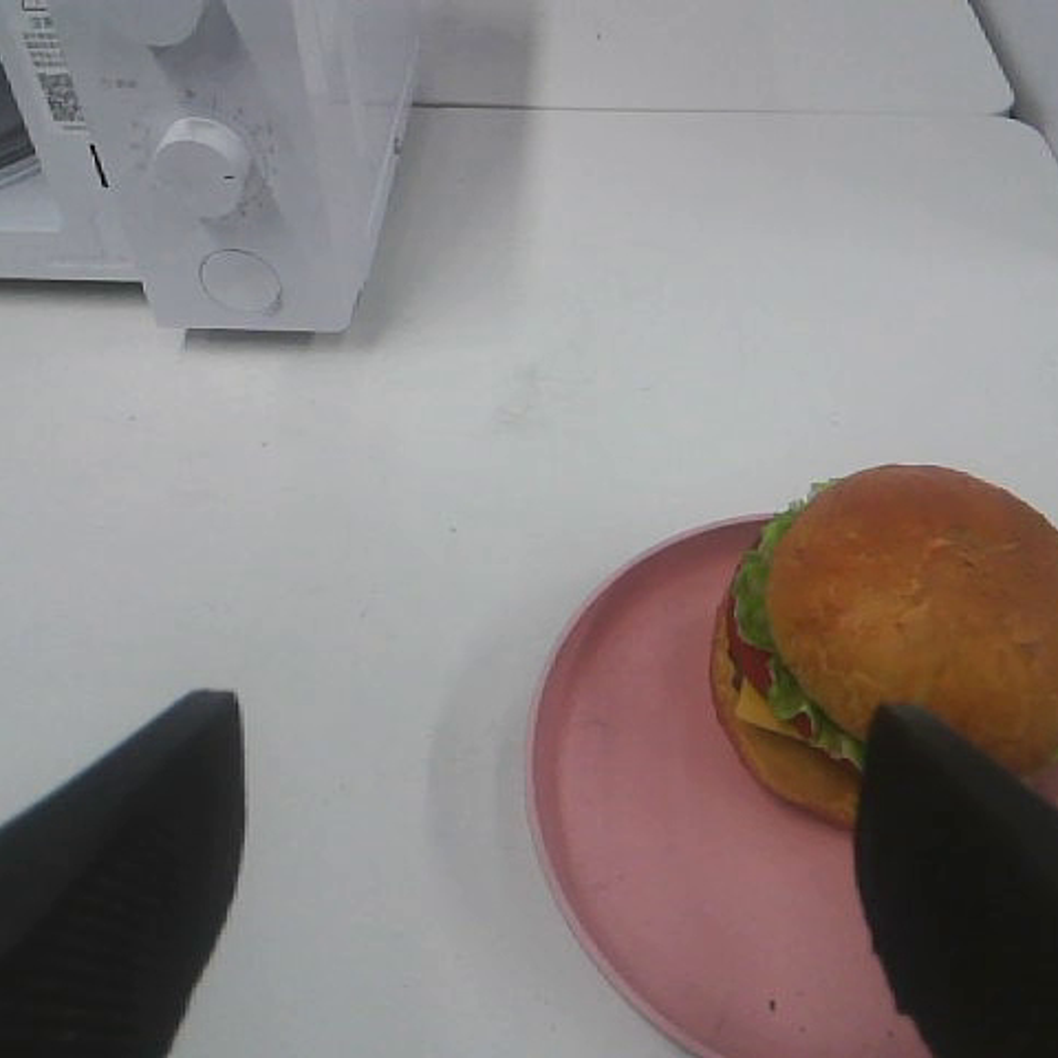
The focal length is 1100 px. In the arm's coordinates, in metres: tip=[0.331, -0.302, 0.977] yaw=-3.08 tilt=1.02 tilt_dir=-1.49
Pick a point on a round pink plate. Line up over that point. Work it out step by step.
Round pink plate: pixel (629, 752)
Spot straight below the gripper: below the picture
Error right in the picture ≈ 0.021 m
Error up in the picture ≈ 0.113 m
Picture right, in the arm's axes = (cos(yaw), sin(yaw)) = (cos(-3.08), sin(-3.08)) = (-0.998, -0.062)
Picture up, in the arm's axes = (-sin(yaw), cos(yaw)) = (0.062, -0.998)
Move = error right × picture right + error up × picture up = 0.021 × (-0.998, -0.062) + 0.113 × (0.062, -0.998) = (-0.014, -0.114) m
Target = tip + move = (0.331, -0.302) + (-0.014, -0.114) = (0.317, -0.416) m
Length of the move = √((-0.014)² + (-0.114)²) = 0.115 m
Lined up already (within 0.02 m)? 0.115 ≥ 0.02, so no
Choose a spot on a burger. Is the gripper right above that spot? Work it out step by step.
Burger: pixel (926, 607)
Spot straight below the gripper: below the picture
Error right in the picture ≈ 0.101 m
Error up in the picture ≈ 0.113 m
Picture right, in the arm's axes = (cos(yaw), sin(yaw)) = (cos(-3.08), sin(-3.08)) = (-0.998, -0.062)
Picture up, in the arm's axes = (-sin(yaw), cos(yaw)) = (0.062, -0.998)
Move = error right × picture right + error up × picture up = 0.101 × (-0.998, -0.062) + 0.113 × (0.062, -0.998) = (-0.094, -0.119) m
Target = tip + move = (0.331, -0.302) + (-0.094, -0.119) = (0.237, -0.421) m
Length of the move = √((-0.094)² + (-0.119)²) = 0.152 m
Lined up (within 0.02 m)? 0.152 ≥ 0.02, so no
